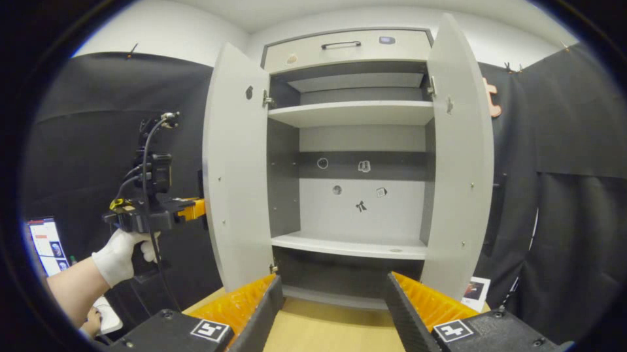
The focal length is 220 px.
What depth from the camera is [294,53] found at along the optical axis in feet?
1.84

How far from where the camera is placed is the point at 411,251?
1.738 ft

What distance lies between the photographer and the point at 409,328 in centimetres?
7.3

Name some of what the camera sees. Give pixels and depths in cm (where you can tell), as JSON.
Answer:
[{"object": "shut drawer", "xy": [341, 44], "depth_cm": 51.1}, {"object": "grey shoe cabinet", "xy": [362, 115], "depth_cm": 60.3}, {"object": "floor", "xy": [329, 350], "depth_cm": 44.5}, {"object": "screen", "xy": [47, 244]}]

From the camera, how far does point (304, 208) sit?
0.93 m

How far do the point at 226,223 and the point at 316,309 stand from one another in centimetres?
59.1

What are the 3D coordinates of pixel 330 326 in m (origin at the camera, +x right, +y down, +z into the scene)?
(0.049, 0.618, 0.575)

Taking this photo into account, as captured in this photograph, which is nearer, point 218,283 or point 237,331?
point 237,331

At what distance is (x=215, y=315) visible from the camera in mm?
78

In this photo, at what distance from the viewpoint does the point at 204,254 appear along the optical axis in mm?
1040

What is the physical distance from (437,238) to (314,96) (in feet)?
2.48

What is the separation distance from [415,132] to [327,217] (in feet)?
1.81

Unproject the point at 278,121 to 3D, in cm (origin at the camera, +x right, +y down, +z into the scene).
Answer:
(-12.2, -21.5, 70.3)

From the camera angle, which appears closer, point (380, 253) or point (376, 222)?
point (380, 253)

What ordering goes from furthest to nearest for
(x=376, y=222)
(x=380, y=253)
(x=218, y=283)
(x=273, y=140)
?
1. (x=218, y=283)
2. (x=376, y=222)
3. (x=273, y=140)
4. (x=380, y=253)

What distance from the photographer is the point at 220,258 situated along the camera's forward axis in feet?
1.30

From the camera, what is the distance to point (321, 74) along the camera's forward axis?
2.030 feet

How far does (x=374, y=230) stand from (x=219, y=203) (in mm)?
651
